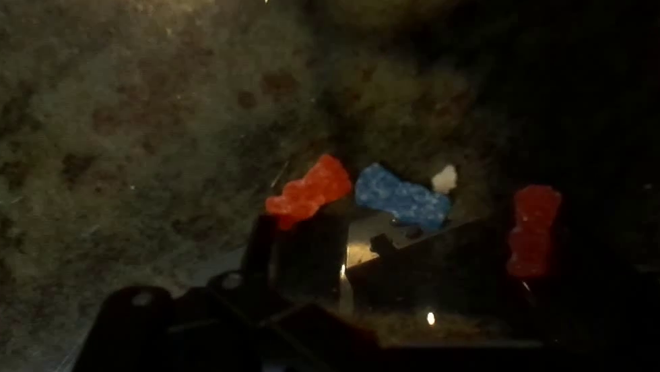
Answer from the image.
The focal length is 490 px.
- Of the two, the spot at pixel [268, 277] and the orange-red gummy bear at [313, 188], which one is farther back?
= orange-red gummy bear at [313, 188]
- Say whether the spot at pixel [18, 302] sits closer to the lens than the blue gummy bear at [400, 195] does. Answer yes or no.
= No.
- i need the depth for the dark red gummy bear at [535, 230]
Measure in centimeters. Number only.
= 15.5
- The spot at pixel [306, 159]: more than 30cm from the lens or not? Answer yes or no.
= No.
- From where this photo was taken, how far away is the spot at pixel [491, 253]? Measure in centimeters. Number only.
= 16.5
